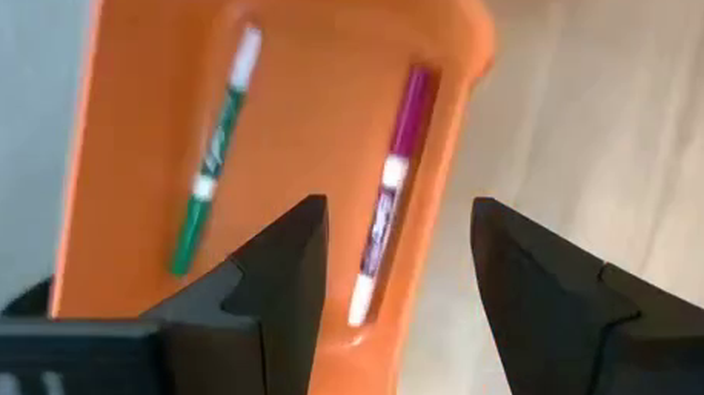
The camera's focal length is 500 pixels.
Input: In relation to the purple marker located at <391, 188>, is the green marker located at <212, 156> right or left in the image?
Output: Left
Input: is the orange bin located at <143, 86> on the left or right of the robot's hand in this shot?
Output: Left
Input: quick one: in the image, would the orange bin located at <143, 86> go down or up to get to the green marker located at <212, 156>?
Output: Down
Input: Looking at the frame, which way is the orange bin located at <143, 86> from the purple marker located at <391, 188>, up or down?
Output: Up
